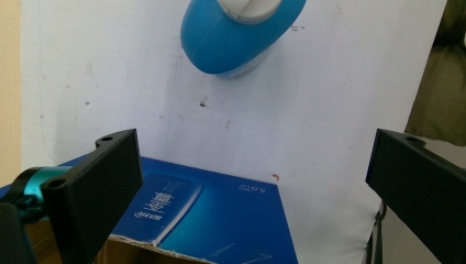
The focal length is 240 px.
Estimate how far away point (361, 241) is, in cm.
33.0
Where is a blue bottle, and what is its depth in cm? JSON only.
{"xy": [232, 29], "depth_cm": 12.6}
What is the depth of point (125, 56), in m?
0.301
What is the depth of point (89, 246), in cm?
6.6
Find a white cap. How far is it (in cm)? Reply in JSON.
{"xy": [250, 12], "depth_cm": 11.2}
